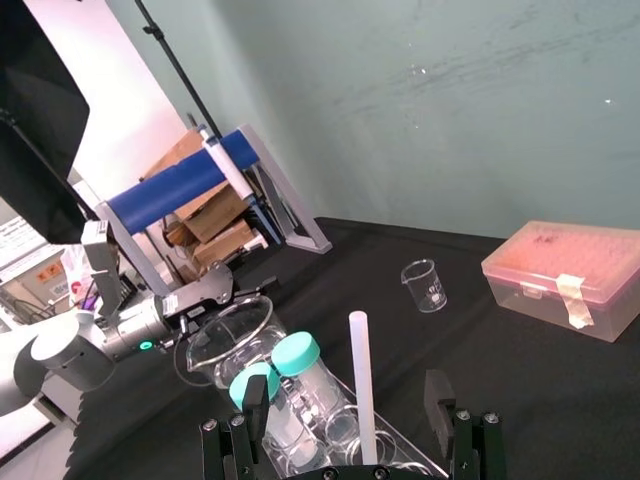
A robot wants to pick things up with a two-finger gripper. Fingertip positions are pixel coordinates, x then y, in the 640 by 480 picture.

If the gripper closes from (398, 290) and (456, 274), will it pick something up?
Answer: Yes

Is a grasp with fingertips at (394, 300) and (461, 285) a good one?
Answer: Yes

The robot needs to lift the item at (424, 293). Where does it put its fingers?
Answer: [[401, 300], [450, 280]]

